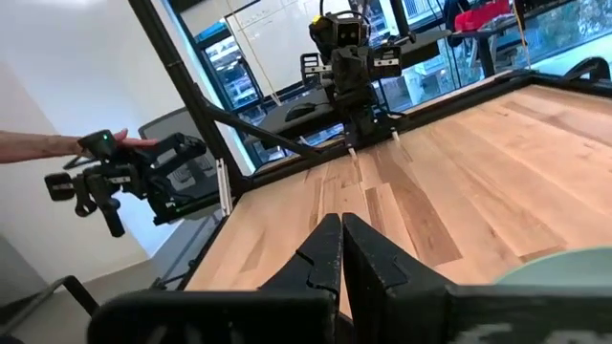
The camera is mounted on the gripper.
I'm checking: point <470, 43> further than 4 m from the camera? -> No
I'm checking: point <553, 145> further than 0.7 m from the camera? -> No
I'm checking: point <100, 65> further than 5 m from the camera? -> No
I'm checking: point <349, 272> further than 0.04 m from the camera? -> Yes
